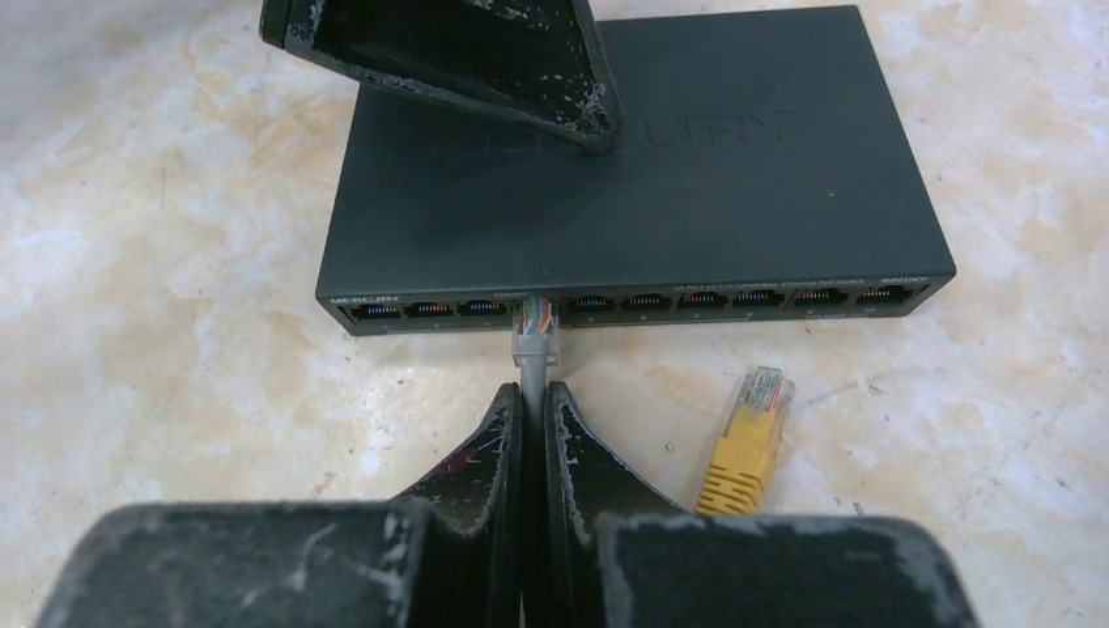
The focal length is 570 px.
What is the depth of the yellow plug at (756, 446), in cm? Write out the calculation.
Physical size ≈ 1.3 cm
Edge pixels: (723, 436), (776, 453)
Apparent size = √((776 − 723)² + (453 − 436)²) = 56 px
Distance = focal length × physical size ÷ apparent size = 570 × 1.3 ÷ 56 = 13.2 cm
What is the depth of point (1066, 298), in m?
0.155
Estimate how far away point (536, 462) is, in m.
0.124
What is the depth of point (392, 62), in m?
0.127
